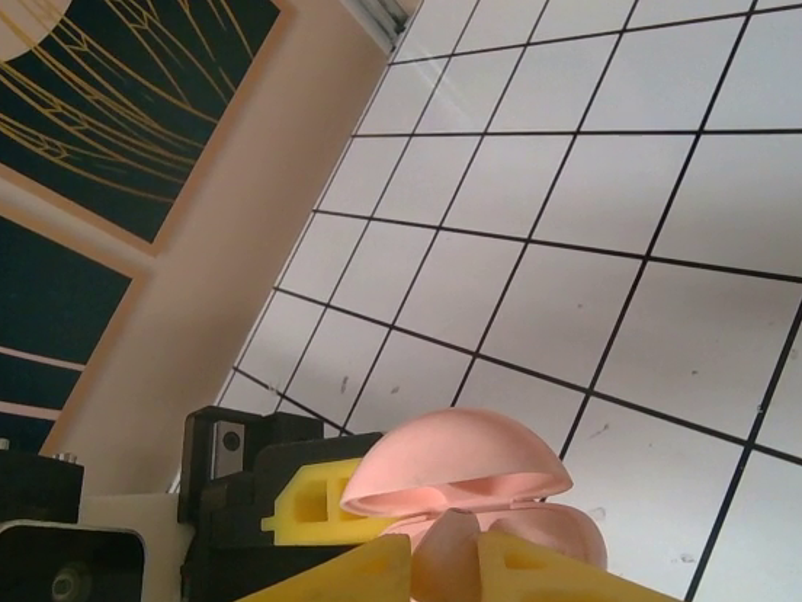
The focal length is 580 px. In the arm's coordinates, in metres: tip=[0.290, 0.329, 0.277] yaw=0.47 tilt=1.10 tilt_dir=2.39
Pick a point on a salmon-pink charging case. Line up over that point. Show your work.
Salmon-pink charging case: pixel (477, 461)
Spot straight below the gripper: (447, 567)
Gap right in the image ≈ 0.004 m
Gap up in the image ≈ 0.019 m
Image right, in the arm's axes = (cos(yaw), sin(yaw)) = (cos(0.47), sin(0.47)) = (0.892, 0.453)
Image up, in the arm's axes = (-sin(yaw), cos(yaw)) = (-0.453, 0.892)
Move = gap right * image right + gap up * image up = 0.004 * (0.892, 0.453) + 0.019 * (-0.453, 0.892) = (-0.005, 0.019) m
Goal = tip + move = (0.290, 0.329) + (-0.005, 0.019) = (0.285, 0.348) m
Length of the move = sqrt((-0.005)^2 + 0.019^2) = 0.01965 m
Lined up already (within 0.02 m)? 0.01965 < 0.02, so yes
